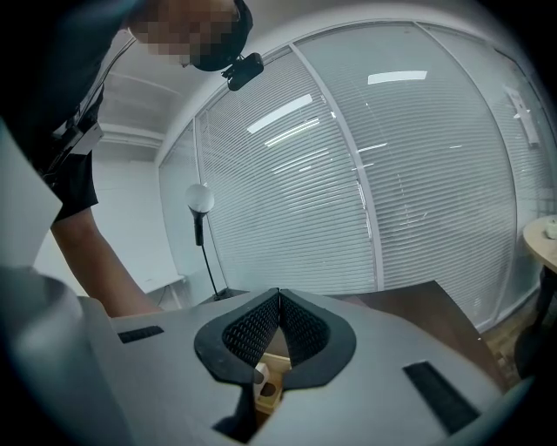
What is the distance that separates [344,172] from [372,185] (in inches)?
5.38

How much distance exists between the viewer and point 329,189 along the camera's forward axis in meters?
0.577

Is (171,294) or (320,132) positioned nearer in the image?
(320,132)

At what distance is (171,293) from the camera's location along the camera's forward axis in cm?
130.2

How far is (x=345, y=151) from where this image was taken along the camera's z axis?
0.518m

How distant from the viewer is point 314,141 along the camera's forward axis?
1.869 feet

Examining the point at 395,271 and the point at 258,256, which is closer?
the point at 395,271

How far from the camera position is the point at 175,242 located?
1327 mm

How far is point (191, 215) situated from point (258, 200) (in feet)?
2.540

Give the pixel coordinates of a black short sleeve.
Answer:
(75,188)

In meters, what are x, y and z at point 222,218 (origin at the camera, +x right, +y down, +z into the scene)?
(-0.414, -0.045, 0.898)

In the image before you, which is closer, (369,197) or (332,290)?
(369,197)

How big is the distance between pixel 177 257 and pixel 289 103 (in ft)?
6.102

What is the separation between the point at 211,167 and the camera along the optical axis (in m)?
0.899

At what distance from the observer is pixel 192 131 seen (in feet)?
3.221

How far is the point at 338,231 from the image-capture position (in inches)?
23.01

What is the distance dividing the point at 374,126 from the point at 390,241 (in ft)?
1.700

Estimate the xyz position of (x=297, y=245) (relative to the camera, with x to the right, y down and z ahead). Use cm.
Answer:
(9.0, 10.9, 68.2)
